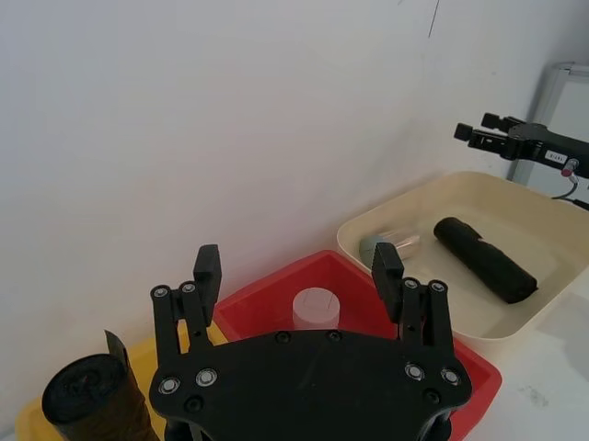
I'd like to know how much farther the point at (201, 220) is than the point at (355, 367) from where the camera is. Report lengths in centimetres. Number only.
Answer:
28.2
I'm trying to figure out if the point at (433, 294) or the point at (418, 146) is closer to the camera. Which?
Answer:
point at (433, 294)
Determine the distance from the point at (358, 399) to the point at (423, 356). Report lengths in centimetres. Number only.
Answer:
2.7
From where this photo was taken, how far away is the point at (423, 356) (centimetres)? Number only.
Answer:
11.4
